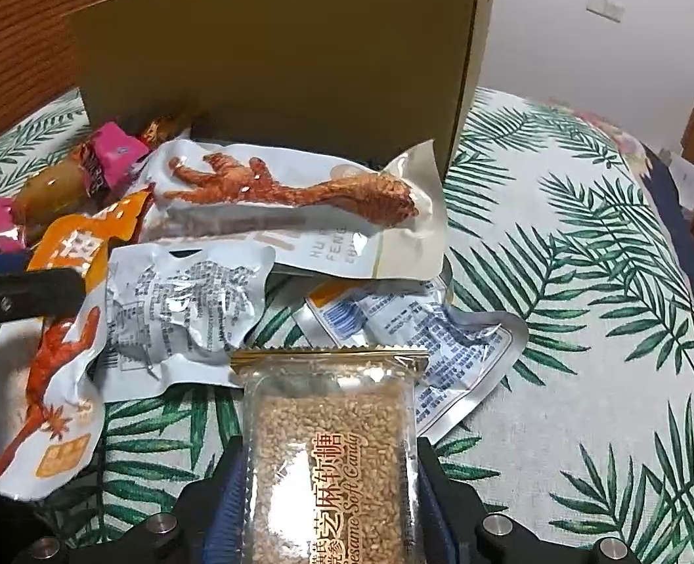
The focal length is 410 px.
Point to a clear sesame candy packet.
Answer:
(332, 499)

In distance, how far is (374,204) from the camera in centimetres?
16.2

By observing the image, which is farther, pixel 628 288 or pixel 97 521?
pixel 628 288

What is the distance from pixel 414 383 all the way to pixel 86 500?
0.119m

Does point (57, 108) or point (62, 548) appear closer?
point (62, 548)

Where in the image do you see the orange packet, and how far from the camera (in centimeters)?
[76,249], 16.2 centimeters

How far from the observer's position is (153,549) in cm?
5.8

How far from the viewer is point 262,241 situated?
0.550 feet

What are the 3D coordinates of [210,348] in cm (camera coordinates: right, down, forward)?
(-4.7, 2.2, 13.3)

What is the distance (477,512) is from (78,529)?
0.126m

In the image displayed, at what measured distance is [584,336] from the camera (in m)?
0.160

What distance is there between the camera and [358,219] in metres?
0.164

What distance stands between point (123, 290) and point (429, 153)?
0.455 feet

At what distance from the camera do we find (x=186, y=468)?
11.4 centimetres

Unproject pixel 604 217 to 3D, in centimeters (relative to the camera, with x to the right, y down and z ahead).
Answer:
(17.2, -4.9, 23.1)

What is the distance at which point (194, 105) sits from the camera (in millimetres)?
250

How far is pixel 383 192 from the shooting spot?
0.529 feet

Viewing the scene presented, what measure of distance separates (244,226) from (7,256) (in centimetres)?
13.2

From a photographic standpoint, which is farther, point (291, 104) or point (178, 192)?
point (291, 104)
